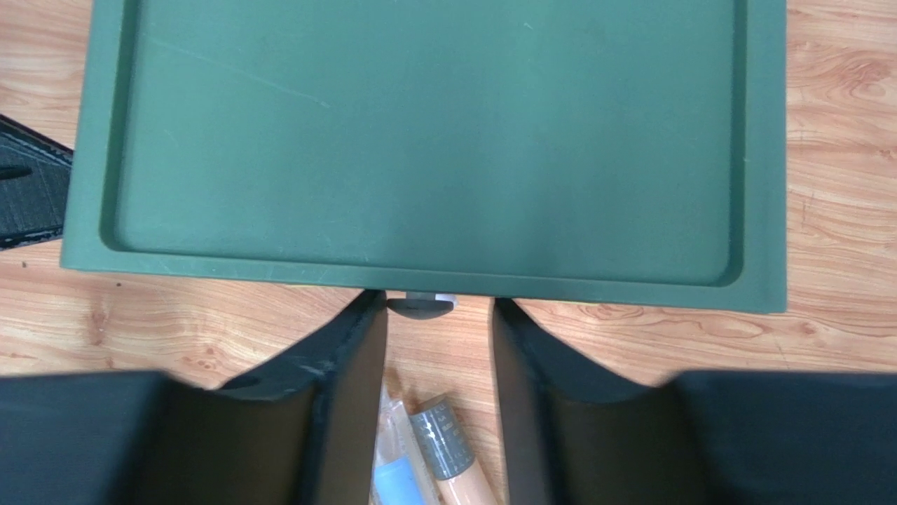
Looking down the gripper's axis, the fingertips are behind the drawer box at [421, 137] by 1.5 cm.
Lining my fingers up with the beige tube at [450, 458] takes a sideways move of 0.6 cm right.
